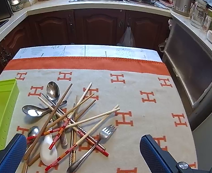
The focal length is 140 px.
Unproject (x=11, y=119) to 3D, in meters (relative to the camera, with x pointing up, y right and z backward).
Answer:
(-0.092, -0.265, -0.318)

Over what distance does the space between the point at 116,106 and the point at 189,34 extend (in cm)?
70.5

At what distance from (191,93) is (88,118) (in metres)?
0.686

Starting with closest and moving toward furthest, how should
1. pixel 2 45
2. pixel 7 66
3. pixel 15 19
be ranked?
pixel 7 66 → pixel 2 45 → pixel 15 19

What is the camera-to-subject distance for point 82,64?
498 millimetres

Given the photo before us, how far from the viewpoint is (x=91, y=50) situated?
575 mm

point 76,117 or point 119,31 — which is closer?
point 76,117

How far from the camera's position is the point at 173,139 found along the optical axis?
319mm

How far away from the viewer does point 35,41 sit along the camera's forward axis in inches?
38.88

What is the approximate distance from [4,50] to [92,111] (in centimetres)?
63.8

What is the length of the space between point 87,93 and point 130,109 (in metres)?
0.133

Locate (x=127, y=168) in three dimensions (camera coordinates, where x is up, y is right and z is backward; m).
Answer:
(-0.177, 0.054, -0.264)

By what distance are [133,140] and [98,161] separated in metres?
0.098

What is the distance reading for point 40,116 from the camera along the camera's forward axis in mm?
336

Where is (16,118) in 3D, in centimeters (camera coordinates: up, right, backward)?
(-8.8, -24.8, -32.2)

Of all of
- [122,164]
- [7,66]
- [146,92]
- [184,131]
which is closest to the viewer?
[122,164]

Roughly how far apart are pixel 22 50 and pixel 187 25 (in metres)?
0.954

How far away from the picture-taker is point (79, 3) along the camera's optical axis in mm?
821

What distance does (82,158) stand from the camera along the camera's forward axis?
26.7cm

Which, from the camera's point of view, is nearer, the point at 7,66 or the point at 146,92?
the point at 146,92

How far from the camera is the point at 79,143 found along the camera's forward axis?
11.70 inches

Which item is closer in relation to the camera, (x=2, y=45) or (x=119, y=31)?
(x=2, y=45)

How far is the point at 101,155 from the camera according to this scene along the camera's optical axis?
0.282m
